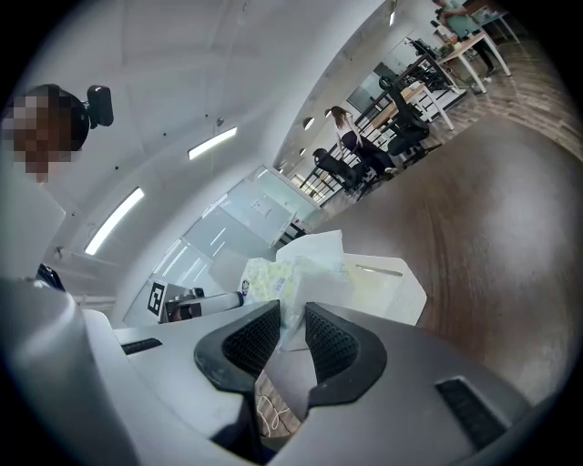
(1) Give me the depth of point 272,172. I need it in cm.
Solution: about 390.3 cm
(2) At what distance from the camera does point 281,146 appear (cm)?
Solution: about 343.7 cm
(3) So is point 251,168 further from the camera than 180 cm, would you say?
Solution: yep
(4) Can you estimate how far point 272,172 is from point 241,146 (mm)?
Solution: about 1177 mm
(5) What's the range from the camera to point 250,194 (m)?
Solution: about 3.418 m
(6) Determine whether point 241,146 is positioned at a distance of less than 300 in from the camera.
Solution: yep
